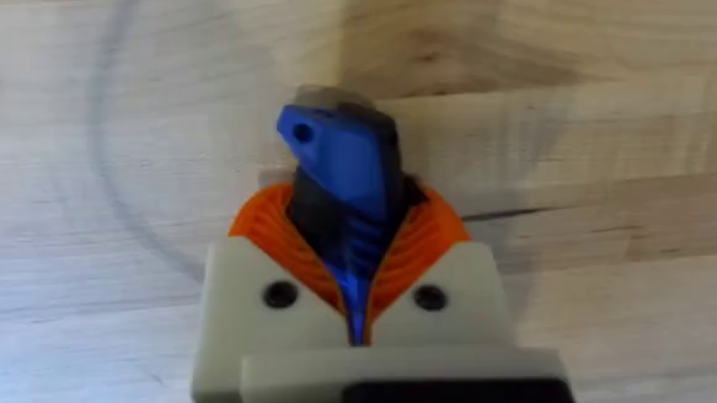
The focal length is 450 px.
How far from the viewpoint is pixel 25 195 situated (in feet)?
0.63

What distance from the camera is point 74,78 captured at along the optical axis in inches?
6.95

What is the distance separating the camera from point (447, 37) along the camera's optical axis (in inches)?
7.36

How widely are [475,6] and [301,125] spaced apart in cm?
8.7

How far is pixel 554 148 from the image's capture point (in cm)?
21.2

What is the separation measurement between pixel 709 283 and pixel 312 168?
0.768 feet

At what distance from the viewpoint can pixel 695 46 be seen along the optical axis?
0.661 ft

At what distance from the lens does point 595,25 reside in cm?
19.3

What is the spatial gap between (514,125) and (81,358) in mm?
240

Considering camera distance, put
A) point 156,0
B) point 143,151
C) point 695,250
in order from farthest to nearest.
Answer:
point 695,250 → point 143,151 → point 156,0

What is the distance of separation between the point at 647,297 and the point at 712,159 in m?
0.08

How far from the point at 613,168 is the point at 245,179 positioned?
176mm

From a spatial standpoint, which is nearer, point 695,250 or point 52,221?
point 52,221

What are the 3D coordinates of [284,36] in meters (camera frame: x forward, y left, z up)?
(0.179, 0.030, 0.067)

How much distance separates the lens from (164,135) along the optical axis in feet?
0.62

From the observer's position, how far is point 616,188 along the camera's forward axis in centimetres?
22.5

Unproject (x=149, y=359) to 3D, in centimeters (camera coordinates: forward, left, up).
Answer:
(23.1, 10.7, -8.1)

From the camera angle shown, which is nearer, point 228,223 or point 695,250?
point 228,223

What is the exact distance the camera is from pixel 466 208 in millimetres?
219

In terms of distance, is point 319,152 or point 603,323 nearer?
point 319,152

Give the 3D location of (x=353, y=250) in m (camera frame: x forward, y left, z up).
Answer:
(0.185, 0.002, -0.020)

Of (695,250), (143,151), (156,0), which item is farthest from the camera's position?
(695,250)

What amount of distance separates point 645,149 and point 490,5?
0.349ft
